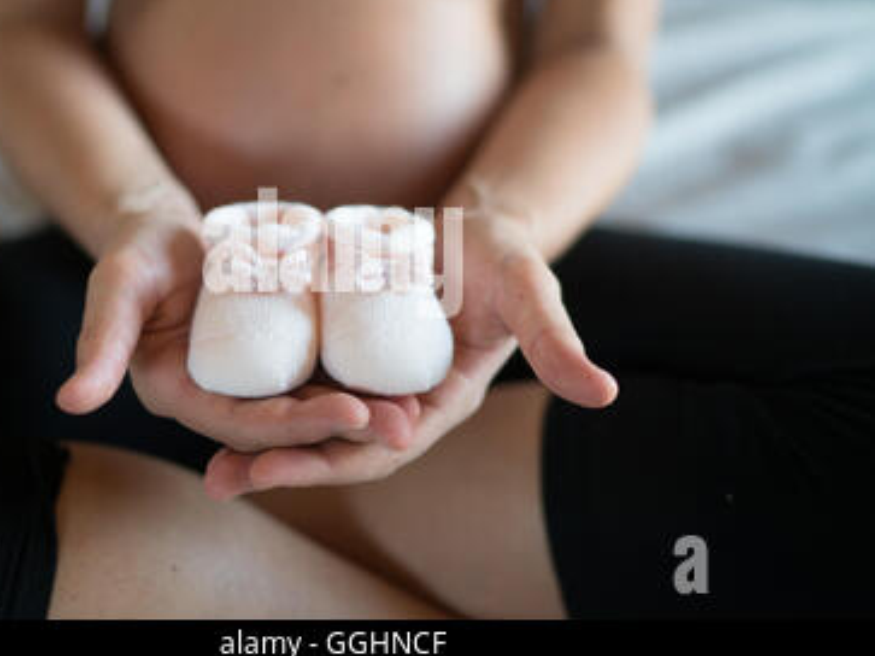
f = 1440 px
**Tell me how far into the scene the spot at pixel (x=418, y=37) sits, measured from the camera.
A. 50.8 inches
B. 31.4 inches**
B. 31.4 inches

**From this vantage point, how far off is the pair of baby booties at (x=316, y=300)?
A. 6.2 inches
B. 12.5 inches
C. 25.3 inches**
C. 25.3 inches

**The spot at pixel (x=42, y=141) is how far from the camera?
A. 31.9 inches
B. 16.9 inches
C. 8.9 inches**
A. 31.9 inches

**Need the farther of the spot at pixel (x=447, y=502) and the spot at pixel (x=468, y=88) from the camera.
A. the spot at pixel (x=447, y=502)
B. the spot at pixel (x=468, y=88)**
B. the spot at pixel (x=468, y=88)

**I want to know how far the pair of baby booties at (x=316, y=300) is from the spot at pixel (x=447, y=502).
A. 5.2 inches
B. 9.3 inches**
A. 5.2 inches

